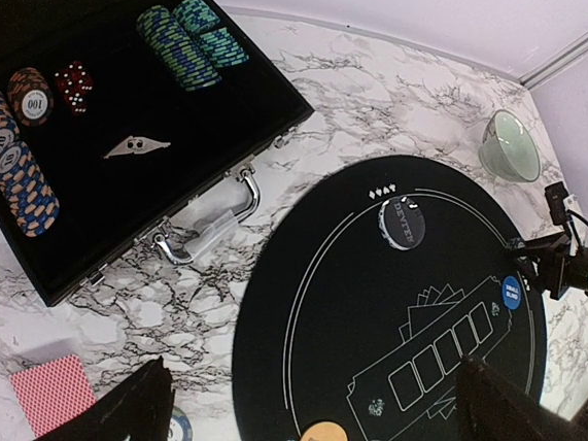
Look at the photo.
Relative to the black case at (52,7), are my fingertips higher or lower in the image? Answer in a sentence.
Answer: In the image, the fingertips appear lower than the black case at (52,7).
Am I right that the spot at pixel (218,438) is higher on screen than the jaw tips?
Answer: No.
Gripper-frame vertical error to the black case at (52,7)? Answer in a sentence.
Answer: The up/down move of the end effector in its own frame that lines it up with the black case at (52,7) is 6 in up.
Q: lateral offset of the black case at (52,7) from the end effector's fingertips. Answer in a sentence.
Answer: The lateral offset of the black case at (52,7) from the gripper fingertips is 9 in left.
